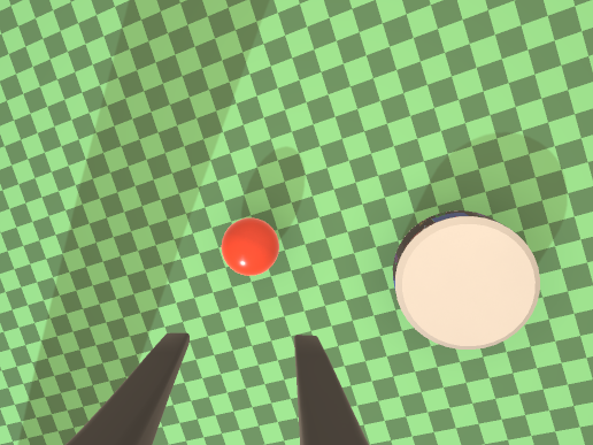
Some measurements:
Hey, which is nearer the camera, the spot at pixel (x=479, y=102) or the spot at pixel (x=167, y=412)?
The spot at pixel (x=479, y=102).

For this image, is the ball seen at (x=249, y=246) less than 19 centimeters away from the camera? True or false?
False.

The can seen at (x=466, y=279) is how far from the camera?
About 29.4 centimeters.

How far does the spot at pixel (x=287, y=436) lie from the point of view of this shot?
About 36.6 centimeters.

Which of the spot at pixel (x=294, y=269) and the spot at pixel (x=461, y=324) is at the front, depth-wise?
The spot at pixel (x=461, y=324).

How far into the scene is the spot at pixel (x=559, y=122), counting from the camera?
About 30.5 centimeters.

How far back from the lens is the spot at pixel (x=433, y=162)?
About 31.9 centimeters.

